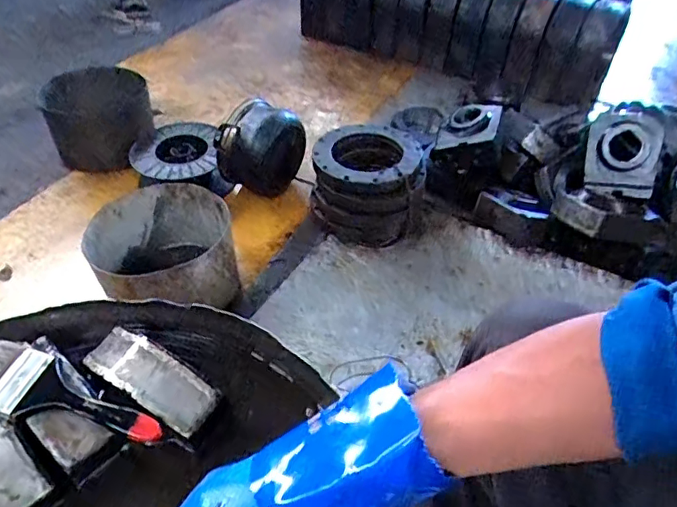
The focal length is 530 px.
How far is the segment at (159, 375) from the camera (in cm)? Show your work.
Edge pixels: (101, 342), (207, 418)
Real size ≈ 14.2 cm
Size in the image = √((207 − 101)² + (418 − 342)²) = 130 px
Depth = focal length × real size / size in the image = 530 × 14.2 / 130 = 57.9 cm
